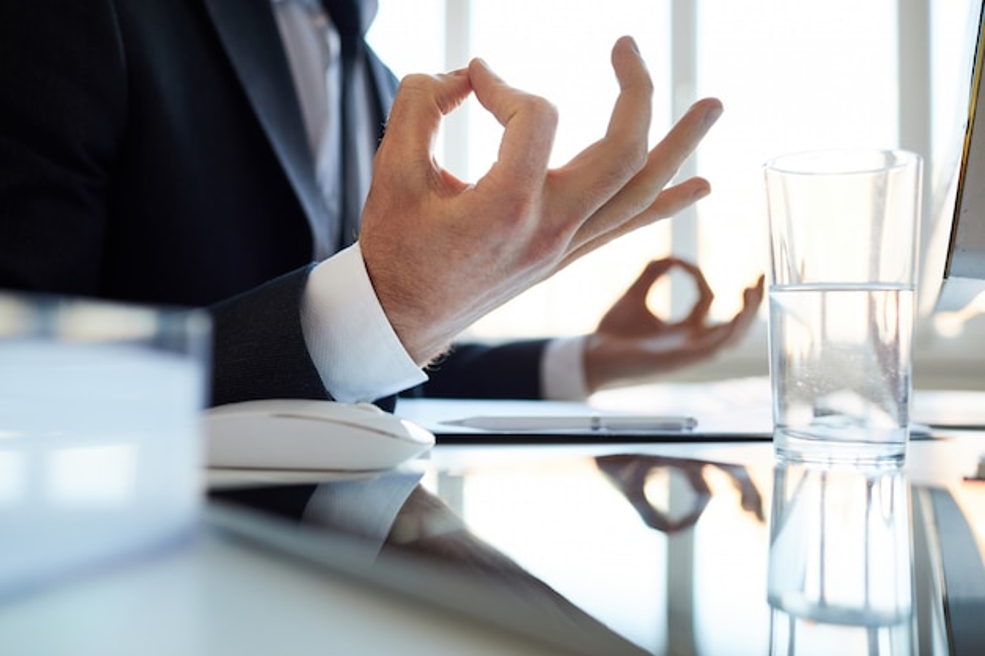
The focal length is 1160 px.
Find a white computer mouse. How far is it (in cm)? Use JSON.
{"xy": [310, 436], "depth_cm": 46.2}
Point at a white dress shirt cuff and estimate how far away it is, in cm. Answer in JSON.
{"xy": [353, 332], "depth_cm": 59.3}
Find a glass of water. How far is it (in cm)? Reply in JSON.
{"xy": [844, 301], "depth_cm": 46.0}
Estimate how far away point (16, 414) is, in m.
0.272
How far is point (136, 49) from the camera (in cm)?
77.2
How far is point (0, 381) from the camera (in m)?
0.275
